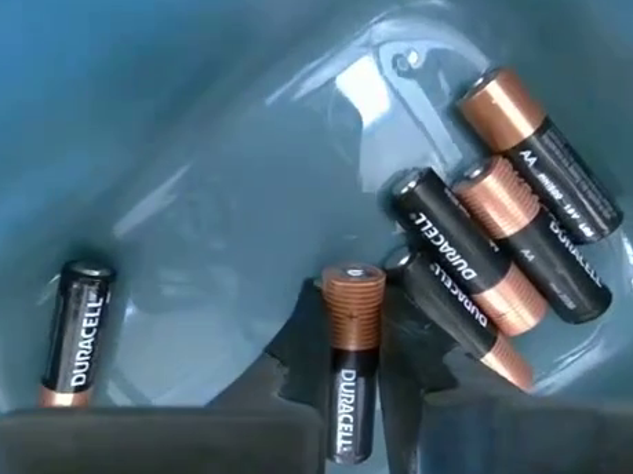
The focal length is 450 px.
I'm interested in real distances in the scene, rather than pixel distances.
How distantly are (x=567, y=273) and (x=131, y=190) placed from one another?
4.27 inches

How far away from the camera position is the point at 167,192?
11.3cm

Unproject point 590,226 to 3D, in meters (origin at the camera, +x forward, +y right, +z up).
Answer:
(0.110, 0.065, 0.002)

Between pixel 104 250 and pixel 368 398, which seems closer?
pixel 368 398

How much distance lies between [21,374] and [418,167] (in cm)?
12.3

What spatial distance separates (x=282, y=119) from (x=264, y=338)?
0.059 m

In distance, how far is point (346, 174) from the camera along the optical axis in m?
0.114

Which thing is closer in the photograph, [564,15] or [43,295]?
[564,15]

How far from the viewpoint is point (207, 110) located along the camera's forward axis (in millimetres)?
105

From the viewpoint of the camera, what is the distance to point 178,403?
12.6 cm

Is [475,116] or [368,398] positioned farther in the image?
[475,116]

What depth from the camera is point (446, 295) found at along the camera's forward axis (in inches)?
4.43

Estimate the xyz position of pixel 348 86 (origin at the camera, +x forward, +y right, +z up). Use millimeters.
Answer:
(110, 8, 37)

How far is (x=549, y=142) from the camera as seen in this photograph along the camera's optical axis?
4.14 inches

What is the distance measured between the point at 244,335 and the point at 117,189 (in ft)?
0.167

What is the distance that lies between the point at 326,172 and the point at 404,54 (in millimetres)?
34

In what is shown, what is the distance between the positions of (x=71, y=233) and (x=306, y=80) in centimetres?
6.9

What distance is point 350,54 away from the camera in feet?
0.353

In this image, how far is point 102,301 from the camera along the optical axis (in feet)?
0.363

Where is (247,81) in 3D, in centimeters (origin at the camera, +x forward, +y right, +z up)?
(10.4, -1.6, 3.6)

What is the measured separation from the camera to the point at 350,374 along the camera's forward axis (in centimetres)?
9.3
